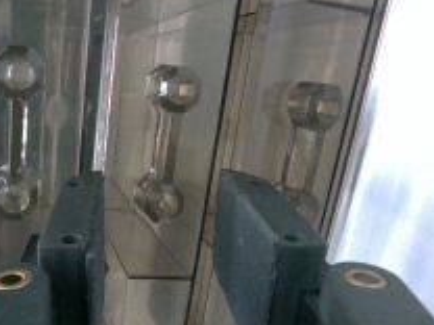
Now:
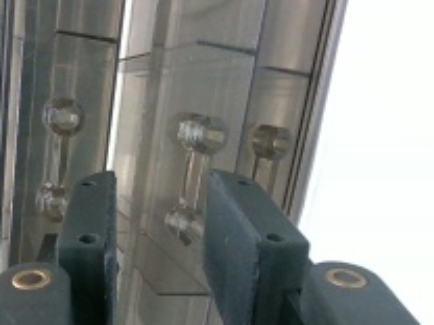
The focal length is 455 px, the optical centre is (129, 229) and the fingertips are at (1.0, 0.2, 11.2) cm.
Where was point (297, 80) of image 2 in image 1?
[352, 18]
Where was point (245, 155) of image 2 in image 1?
[277, 124]
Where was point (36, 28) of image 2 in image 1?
out of view
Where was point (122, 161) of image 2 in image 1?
[101, 132]
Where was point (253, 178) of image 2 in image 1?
[285, 160]
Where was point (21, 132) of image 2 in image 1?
out of view
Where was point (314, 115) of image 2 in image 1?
[372, 67]
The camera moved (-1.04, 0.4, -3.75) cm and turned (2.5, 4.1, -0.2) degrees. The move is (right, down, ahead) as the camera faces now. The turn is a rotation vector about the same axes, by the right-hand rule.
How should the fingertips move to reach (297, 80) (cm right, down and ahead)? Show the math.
Match in image 1: (352, 18)
Lens distortion: small
With the camera's turn undone = (352, 18) rotated by (-2.5, -4.1, 0.2) degrees = (310, 48)
Parallax in y = 48 − 80 = -32 px
Pixels from centre = 48 − 229 = -181 px
Depth = (focal length × move down − pixels from centre × move ahead) ÷ parallax = (455 × 0.4 − (-181) × (-3.75)) ÷ (-32) = (182 − 678.75) ÷ (-32) = -496.75 ÷ (-32) = 15.5 cm
Right of the camera = (x − centre x) × depth ÷ focal length = (297 − 129) × 15.5 ÷ 455 = 5.7 cm
Down from the camera = (y − centre y) × depth ÷ focal length = (80 − 229) × 15.5 ÷ 455 = -5.1 cm
From the fingertips = (right, down, depth) − fingertips = (5.7, -5.1, 15.5) − (1.0, 0.2, 11.2) = (4.7, -5.3, 4.3) cm
Between the fingers? no
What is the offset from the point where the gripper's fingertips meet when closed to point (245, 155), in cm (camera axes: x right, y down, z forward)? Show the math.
Match in image 1: (277, 124)
Lens distortion: small
With the camera's turn undone = (277, 124) rotated by (-2.5, -4.1, 0.2) degrees = (241, 147)
Parallax in y = 147 − 155 = -8 px, too small to triangulate
Depth by eye ≈ 15.0 cm
Right of the camera = (x − centre x) × depth ÷ focal length = (245 − 129) × 15.0 ÷ 455 = 3.8 cm
Down from the camera = (y − centre y) × depth ÷ focal length = (155 − 229) × 15.0 ÷ 455 = -2.4 cm
From the fingertips = (right, down, depth) − fingertips = (3.8, -2.4, 15.0) − (1.0, 0.2, 11.2) = (2.8, -2.6, 3.8) cm
Between the fingers? no
